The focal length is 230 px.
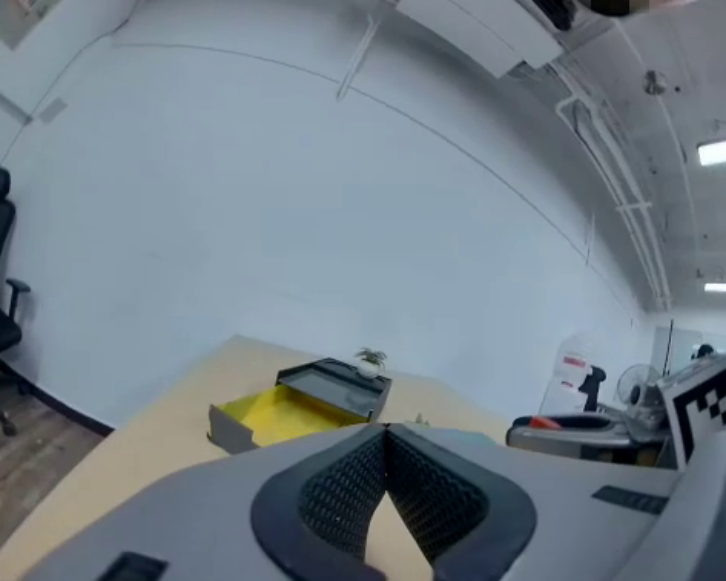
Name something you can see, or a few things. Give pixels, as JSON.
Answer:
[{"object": "box", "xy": [304, 402]}]

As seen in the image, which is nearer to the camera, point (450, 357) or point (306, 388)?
point (306, 388)

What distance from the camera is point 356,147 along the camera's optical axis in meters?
1.098

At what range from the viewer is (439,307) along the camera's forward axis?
1220mm

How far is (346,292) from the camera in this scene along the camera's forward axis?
1079mm

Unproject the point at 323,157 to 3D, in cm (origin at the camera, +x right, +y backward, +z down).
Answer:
(-20.1, -105.1, -64.8)

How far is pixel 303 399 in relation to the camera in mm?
480

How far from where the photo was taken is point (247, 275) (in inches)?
37.86

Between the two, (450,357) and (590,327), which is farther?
(590,327)

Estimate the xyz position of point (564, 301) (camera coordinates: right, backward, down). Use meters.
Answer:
(1.758, -1.607, 0.070)

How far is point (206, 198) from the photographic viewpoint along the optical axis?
2.979 ft

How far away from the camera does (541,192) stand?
1.520 meters

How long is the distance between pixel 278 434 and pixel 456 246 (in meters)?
1.243

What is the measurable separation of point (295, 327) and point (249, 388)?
0.530 m

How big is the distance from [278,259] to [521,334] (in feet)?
5.337

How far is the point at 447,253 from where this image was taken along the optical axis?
4.055ft

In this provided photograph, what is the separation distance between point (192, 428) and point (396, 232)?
1.095 metres
